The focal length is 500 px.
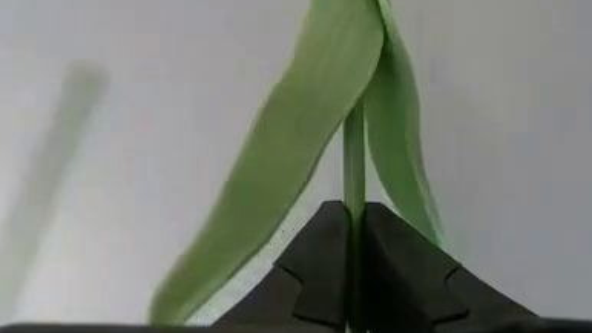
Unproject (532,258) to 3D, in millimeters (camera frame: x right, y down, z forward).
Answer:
(75, 29, 156)

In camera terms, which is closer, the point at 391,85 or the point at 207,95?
the point at 391,85

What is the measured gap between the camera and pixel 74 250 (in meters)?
0.219

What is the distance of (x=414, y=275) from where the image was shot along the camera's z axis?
2.82 inches

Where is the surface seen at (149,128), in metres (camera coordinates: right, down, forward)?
(-0.059, -0.016, 0.203)

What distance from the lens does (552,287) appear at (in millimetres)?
155

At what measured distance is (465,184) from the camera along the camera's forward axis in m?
0.162

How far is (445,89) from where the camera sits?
0.163 m

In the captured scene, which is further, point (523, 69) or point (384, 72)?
point (523, 69)

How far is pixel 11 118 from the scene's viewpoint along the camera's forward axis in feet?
0.753

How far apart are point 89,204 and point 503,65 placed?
17.3cm

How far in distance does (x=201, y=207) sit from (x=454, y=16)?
117mm

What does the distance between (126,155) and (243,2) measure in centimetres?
7.9

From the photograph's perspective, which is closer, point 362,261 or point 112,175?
point 362,261

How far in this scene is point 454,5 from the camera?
0.528 feet

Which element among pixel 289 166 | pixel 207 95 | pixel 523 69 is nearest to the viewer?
pixel 289 166

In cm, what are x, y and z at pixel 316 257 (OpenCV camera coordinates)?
(0.3, 1.4, 7.7)

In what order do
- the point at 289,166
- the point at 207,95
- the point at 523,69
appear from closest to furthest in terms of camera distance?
the point at 289,166
the point at 523,69
the point at 207,95

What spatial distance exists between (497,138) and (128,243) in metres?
0.149

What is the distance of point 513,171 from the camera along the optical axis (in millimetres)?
157

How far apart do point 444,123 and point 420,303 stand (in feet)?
0.359

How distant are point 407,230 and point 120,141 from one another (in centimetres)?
15.4

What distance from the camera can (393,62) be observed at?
0.101m
